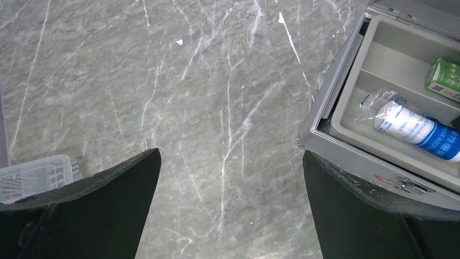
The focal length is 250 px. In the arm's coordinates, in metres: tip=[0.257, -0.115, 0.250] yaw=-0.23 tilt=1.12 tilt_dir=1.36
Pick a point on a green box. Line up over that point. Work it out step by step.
Green box: at (456, 81)
Spot straight below the gripper: (243, 174)
Error right in the picture ~ 0.233 m
Error up in the picture ~ 0.094 m
Picture right, in the arm's axes = (cos(yaw), sin(yaw)) = (cos(-0.23), sin(-0.23)) = (0.974, -0.228)
Picture up, in the arm's axes = (-sin(yaw), cos(yaw)) = (0.228, 0.974)
Move = error right * picture right + error up * picture up = 0.233 * (0.974, -0.228) + 0.094 * (0.228, 0.974) = (0.248, 0.038) m
New position = tip + move = (0.257, -0.115) + (0.248, 0.038) = (0.505, -0.077) m
Distance to move = sqrt(0.248**2 + 0.038**2) = 0.251 m
Lined up before moving (within 0.02 m)? 0.251 >= 0.02, so no
